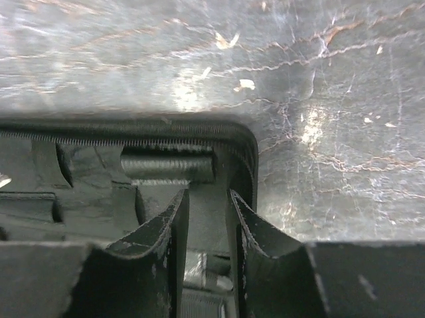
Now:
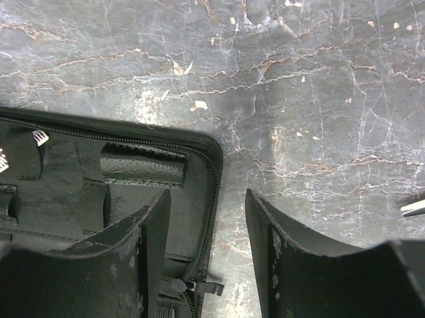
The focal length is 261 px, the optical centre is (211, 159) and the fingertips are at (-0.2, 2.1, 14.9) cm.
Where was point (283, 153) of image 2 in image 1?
[345, 143]
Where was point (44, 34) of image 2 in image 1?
[77, 7]
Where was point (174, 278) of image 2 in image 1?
[220, 275]
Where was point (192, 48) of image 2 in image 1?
[238, 15]
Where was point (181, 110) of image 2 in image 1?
[224, 90]
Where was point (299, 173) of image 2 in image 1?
[364, 167]
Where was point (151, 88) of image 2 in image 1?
[191, 65]
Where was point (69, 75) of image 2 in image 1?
[103, 53]
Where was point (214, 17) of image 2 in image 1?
out of view
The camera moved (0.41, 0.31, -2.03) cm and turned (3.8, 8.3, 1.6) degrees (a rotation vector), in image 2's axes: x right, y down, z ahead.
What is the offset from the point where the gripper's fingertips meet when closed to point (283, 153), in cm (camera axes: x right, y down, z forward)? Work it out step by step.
In image 1: (345, 143)
Lens distortion: small
Without the rotation = (345, 143) rotated by (-3.8, -8.3, -1.6) degrees = (300, 158)
Parallax in x = 300 − 283 = 17 px
Pixels from centre = 300 − 211 = 89 px
Depth = (focal length × move right − pixels from centre × move ahead) ÷ parallax = (261 × 0.41 − 89 × (-2.03)) ÷ 17 = (107.01 − (-180.67)) ÷ 17 = 287.68 ÷ 17 = 16.9 cm
Right of the camera = (x − centre x) × depth ÷ focal length = (283 − 211) × 16.9 ÷ 261 = 4.7 cm
Down from the camera = (y − centre y) × depth ÷ focal length = (153 − 159) × 16.9 ÷ 261 = -0.4 cm
Offset = (right, down, depth) − fingertips = (4.7, -0.4, 16.9) − (-0.2, 2.1, 14.9) = (4.9, -2.5, 2.0) cm
Between the fingers? no
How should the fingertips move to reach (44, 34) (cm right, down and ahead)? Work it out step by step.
In image 1: (77, 7)
Lens distortion: small
Without the rotation = (77, 7) rotated by (-3.8, -8.3, -1.6) degrees = (27, 21)
Parallax in x = 27 − 44 = -17 px
Pixels from centre = 27 − 211 = -184 px
Depth = (focal length × move right − pixels from centre × move ahead) ÷ parallax = (261 × 0.41 − (-184) × (-2.03)) ÷ (-17) = (107.01 − 373.52) ÷ (-17) = -266.51 ÷ (-17) = 15.7 cm
Right of the camera ≈ -10.2 cm
Down from the camera ≈ -7.7 cm
Offset = (right, down, depth) − fingertips = (-10.2, -7.7, 15.7) − (-0.2, 2.1, 14.9) = (-10.0, -9.8, 0.8) cm
Between the fingers? no
